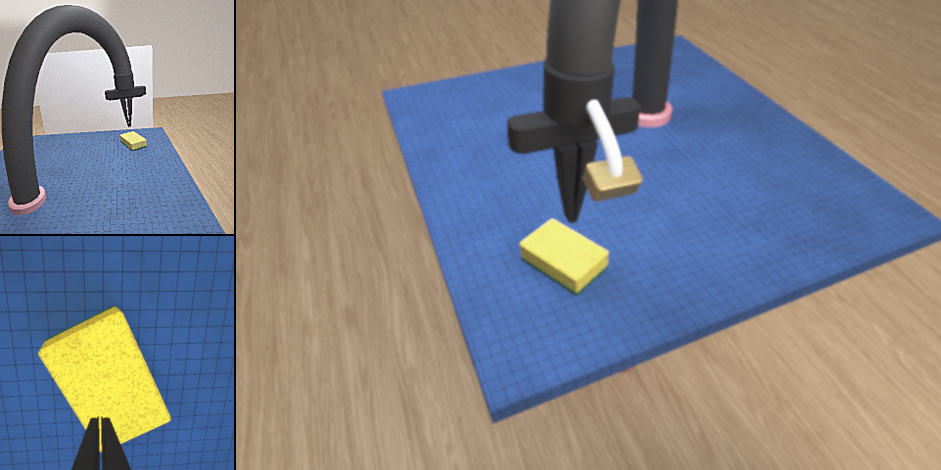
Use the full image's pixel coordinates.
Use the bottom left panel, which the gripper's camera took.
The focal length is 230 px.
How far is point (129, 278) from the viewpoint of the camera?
18.7cm

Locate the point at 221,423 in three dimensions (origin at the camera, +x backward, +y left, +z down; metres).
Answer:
(-0.249, -0.107, 0.073)

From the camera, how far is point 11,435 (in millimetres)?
219

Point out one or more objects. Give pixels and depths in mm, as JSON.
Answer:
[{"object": "sponge", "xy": [105, 375], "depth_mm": 176}]

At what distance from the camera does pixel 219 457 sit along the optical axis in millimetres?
263

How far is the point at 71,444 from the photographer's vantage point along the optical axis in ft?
0.761

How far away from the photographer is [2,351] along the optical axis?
19.2cm

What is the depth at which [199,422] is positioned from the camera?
0.244 meters

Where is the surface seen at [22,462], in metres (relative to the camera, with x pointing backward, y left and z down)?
(-0.231, 0.096, 0.111)

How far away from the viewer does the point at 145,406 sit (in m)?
0.190

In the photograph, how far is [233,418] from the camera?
0.814 feet
